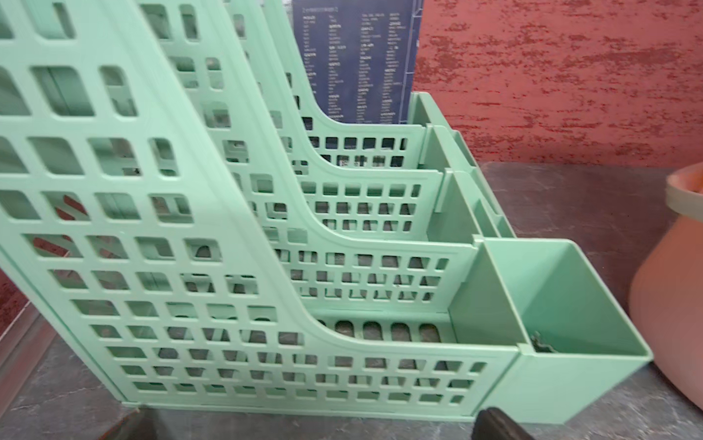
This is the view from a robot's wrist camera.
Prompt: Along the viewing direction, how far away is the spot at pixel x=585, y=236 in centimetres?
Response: Maybe 39.2 cm.

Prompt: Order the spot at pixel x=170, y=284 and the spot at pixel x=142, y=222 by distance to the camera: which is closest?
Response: The spot at pixel x=142, y=222 is nearer the lens.

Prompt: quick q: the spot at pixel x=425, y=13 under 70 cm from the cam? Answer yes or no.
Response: Yes

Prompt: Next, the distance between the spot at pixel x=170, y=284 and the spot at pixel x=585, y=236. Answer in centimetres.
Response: It's about 41.6 cm.

